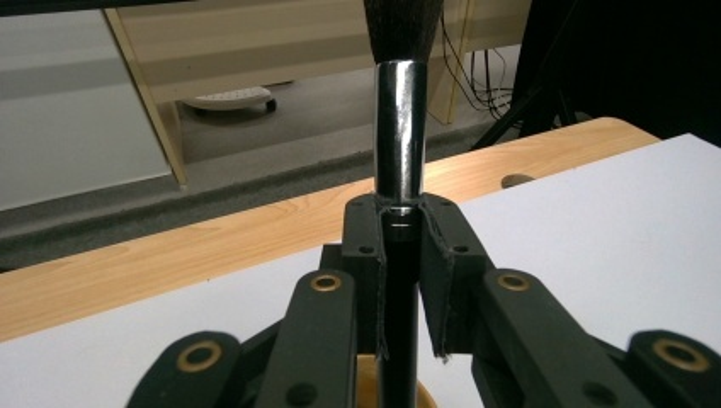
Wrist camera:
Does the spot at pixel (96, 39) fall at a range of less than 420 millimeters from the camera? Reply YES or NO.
NO
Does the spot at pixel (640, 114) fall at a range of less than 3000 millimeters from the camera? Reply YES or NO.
YES
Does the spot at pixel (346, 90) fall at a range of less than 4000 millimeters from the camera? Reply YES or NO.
YES
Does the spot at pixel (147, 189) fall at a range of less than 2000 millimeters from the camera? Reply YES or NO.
YES
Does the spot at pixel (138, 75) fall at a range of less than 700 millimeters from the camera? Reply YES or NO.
NO
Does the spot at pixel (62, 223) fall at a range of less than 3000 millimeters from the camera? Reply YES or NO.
YES
